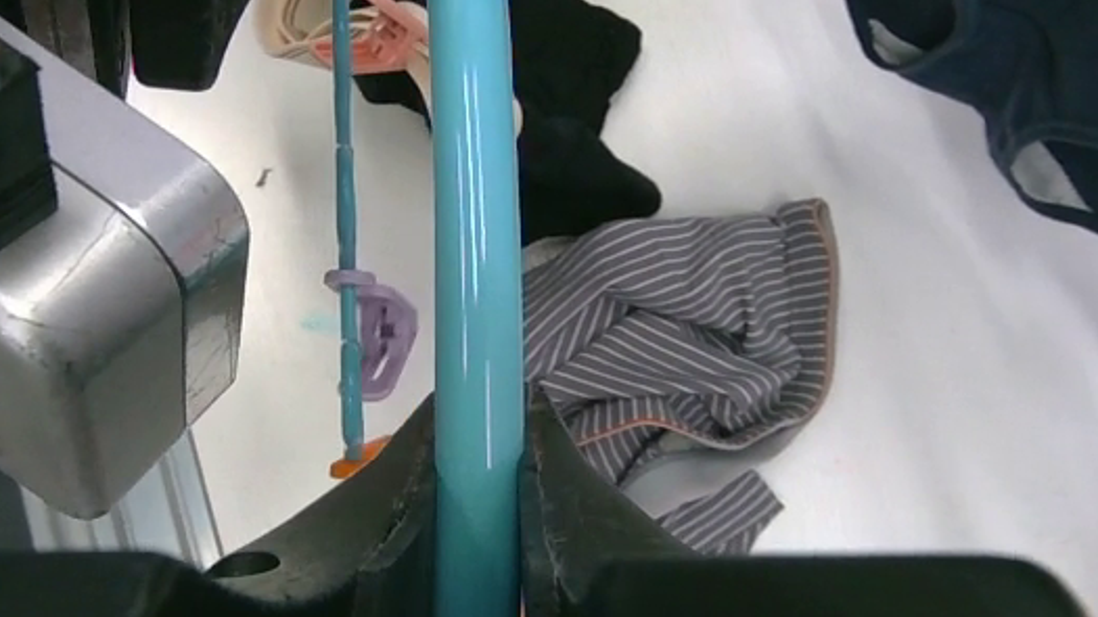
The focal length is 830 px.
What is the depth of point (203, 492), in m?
0.429
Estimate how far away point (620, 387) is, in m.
0.395
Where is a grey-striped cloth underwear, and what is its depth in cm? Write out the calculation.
Position in the image: (668, 325)
Endpoints: (671, 220), (696, 442)
Size in the image = √((696 − 671)² + (442 − 220)²) = 223 px
Actual size ≈ 11.1 cm
Depth = focal length × actual size / size in the image = 830 × 11.1 / 223 = 41.3 cm
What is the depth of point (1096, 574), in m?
0.454
